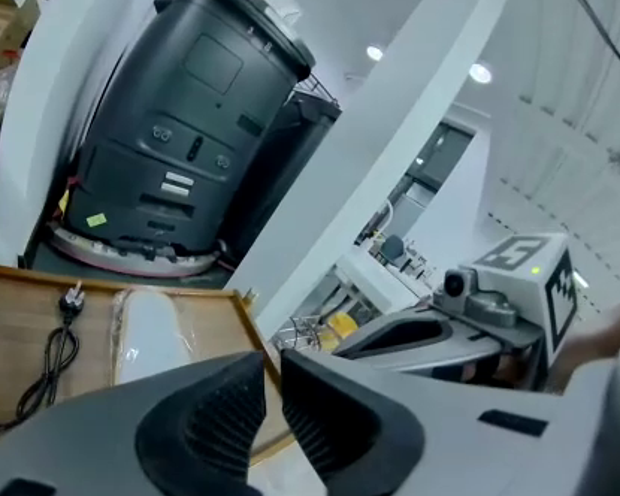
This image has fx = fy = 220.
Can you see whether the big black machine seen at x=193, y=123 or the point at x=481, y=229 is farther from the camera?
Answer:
point at x=481, y=229
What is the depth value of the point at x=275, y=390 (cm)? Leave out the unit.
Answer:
33.1
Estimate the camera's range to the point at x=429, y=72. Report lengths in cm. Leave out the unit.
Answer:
58.6
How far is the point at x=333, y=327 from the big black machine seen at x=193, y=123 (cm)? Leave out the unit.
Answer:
148.9
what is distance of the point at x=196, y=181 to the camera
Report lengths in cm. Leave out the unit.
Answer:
68.1
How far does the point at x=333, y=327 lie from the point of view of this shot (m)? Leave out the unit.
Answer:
1.582
